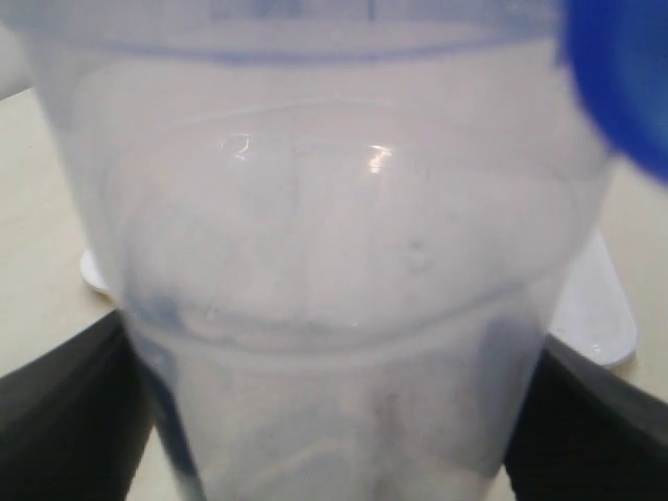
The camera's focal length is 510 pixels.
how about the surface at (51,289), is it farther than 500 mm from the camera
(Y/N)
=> N
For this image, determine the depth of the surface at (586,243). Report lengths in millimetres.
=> Roughly 279 mm
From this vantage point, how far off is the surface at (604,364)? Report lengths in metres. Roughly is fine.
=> Roughly 0.21 m
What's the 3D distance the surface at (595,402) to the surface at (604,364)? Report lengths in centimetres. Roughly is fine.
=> Roughly 15 cm
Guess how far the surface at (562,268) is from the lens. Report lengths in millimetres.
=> Roughly 260 mm
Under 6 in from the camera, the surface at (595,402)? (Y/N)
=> Y
